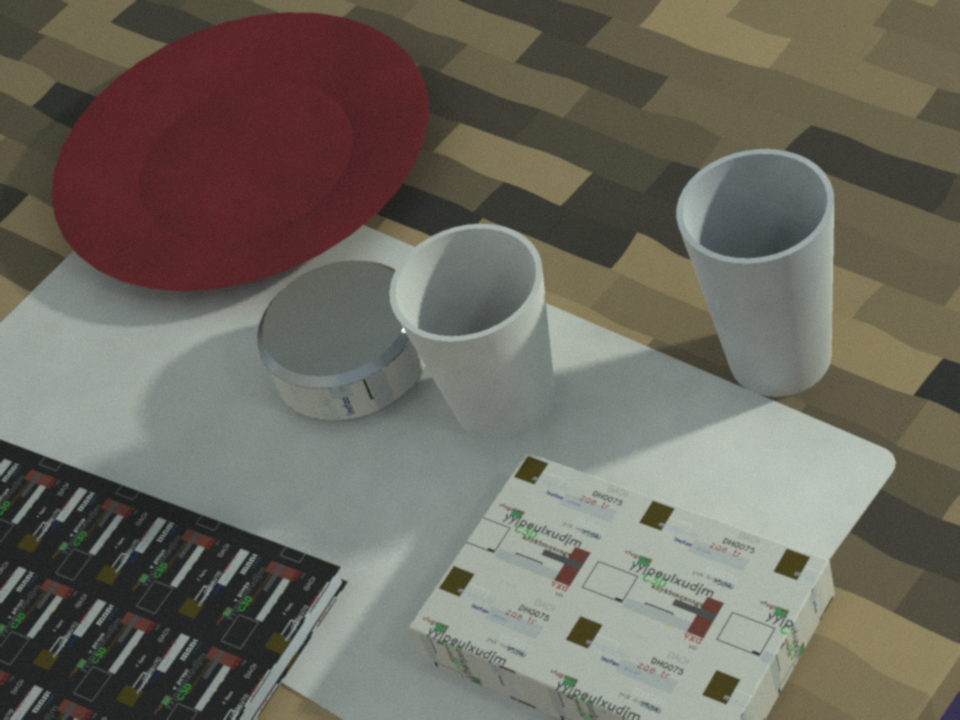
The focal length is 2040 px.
3D distance between the cup located at column 772, row 291 and the point at column 257, row 131 = 389 millimeters
3D distance between the can located at column 338, row 343 and the box located at column 620, row 604 = 217 millimeters
3D distance between the point at column 571, row 353 and the plate located at column 240, row 151 = 263 millimeters
3D distance between the point at column 749, row 97 and the point at column 288, row 174 = 261 millimeters
